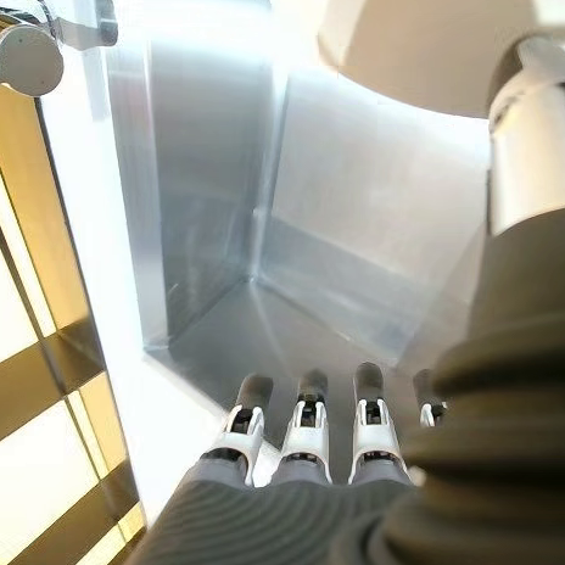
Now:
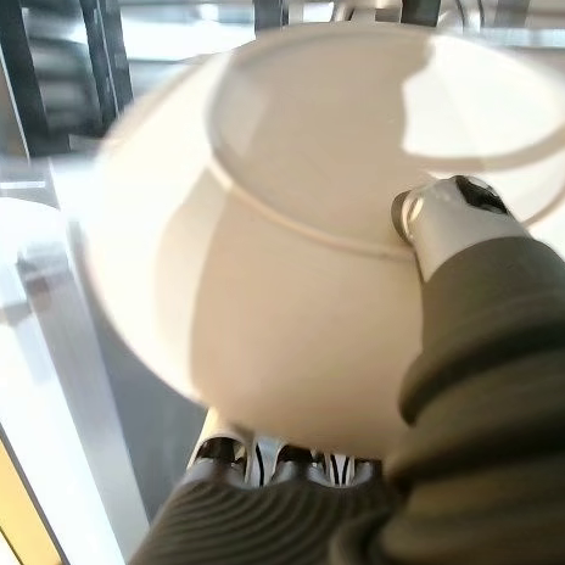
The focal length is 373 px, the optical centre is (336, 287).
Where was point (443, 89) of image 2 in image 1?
out of view
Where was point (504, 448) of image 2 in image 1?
on the gripper
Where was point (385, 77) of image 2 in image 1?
out of view
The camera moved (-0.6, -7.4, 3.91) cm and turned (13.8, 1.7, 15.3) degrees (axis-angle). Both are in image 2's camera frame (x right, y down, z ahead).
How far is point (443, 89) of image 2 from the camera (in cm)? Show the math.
Match in image 1: out of view, so can't triangulate
Estimated depth ≈ 13.5 cm
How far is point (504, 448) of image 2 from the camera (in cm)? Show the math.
Match in image 1: it moves with the camera, so can't triangulate
Estimated depth ≈ 4.6 cm
